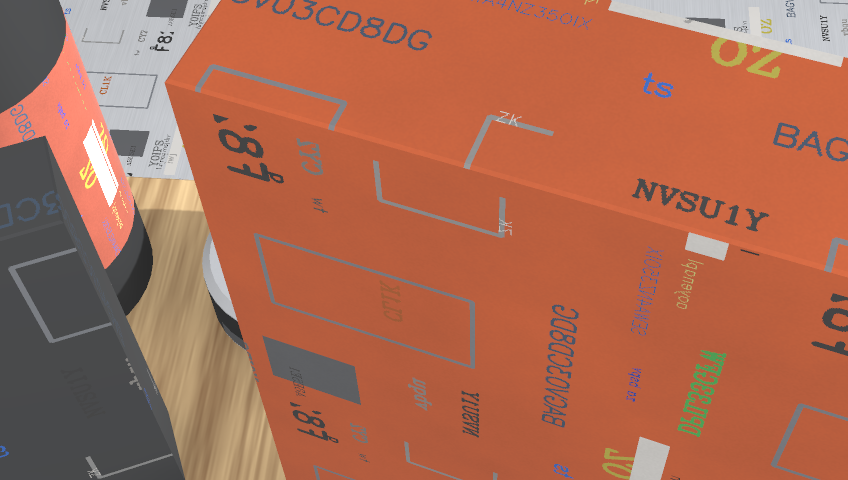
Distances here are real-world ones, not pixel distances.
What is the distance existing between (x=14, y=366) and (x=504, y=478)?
172 millimetres

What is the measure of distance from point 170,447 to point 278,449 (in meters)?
0.086

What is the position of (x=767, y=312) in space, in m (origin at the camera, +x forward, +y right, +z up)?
(0.264, 0.074, -0.016)

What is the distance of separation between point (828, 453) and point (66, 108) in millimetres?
314

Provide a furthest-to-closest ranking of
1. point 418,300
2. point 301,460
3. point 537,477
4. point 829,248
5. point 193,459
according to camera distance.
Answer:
point 193,459 → point 301,460 → point 537,477 → point 418,300 → point 829,248

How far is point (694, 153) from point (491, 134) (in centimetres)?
4.4

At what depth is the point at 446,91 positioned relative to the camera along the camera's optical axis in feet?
0.906

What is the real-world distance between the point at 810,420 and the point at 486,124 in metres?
0.106

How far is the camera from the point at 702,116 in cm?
26.9

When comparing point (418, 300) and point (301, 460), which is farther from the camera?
point (301, 460)

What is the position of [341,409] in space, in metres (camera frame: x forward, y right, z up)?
(0.390, -0.026, -0.054)

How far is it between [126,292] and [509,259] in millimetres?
327

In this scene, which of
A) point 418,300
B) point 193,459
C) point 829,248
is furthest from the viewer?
point 193,459

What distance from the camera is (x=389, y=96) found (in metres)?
0.276

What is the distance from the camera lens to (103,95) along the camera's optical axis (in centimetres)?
161.6

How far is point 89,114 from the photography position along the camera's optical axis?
0.499m

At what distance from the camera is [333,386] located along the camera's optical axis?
379mm

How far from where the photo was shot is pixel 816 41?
1626mm

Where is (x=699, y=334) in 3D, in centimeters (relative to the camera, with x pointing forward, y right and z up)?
(28.1, 6.3, -2.2)

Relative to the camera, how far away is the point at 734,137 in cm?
26.6

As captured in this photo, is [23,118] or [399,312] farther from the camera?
[23,118]

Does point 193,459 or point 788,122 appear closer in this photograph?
point 788,122

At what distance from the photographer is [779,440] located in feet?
0.998
